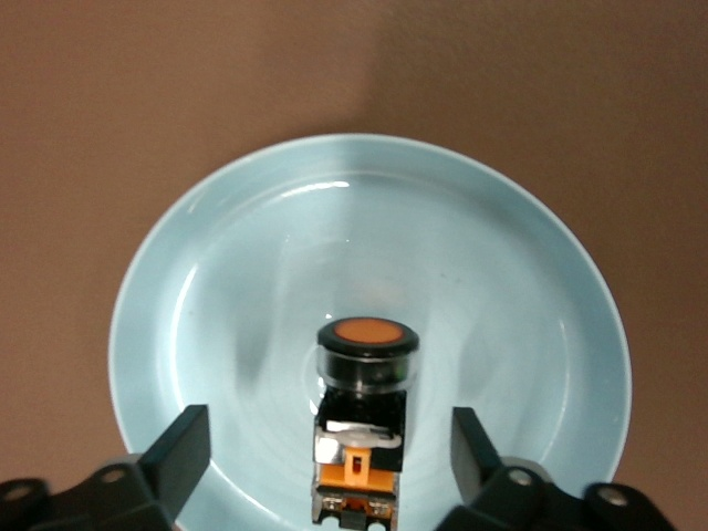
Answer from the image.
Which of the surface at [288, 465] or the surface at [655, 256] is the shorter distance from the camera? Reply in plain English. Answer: Should be the surface at [655, 256].
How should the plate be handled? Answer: Gently, by its rim
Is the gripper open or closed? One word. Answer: Open
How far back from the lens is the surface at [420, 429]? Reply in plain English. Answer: 166 mm.
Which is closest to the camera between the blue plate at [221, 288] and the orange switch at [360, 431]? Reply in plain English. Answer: The orange switch sits closer.
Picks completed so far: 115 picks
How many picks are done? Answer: 115 picks
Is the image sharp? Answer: No, it looks slightly soft and grainy.
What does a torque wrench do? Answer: It tightens a fastener to a set torque.
